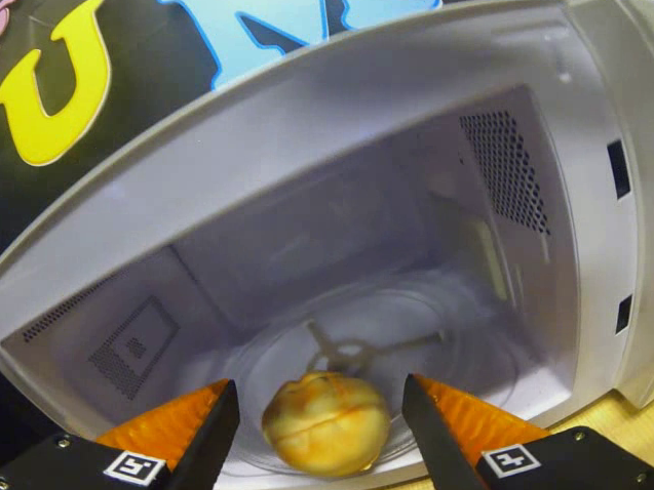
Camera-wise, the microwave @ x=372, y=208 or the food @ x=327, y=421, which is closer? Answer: the food
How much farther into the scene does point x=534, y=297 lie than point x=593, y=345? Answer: 0.038 meters
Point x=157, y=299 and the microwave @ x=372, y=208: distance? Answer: 0.265 meters
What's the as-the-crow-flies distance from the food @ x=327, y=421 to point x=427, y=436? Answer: 0.054 meters
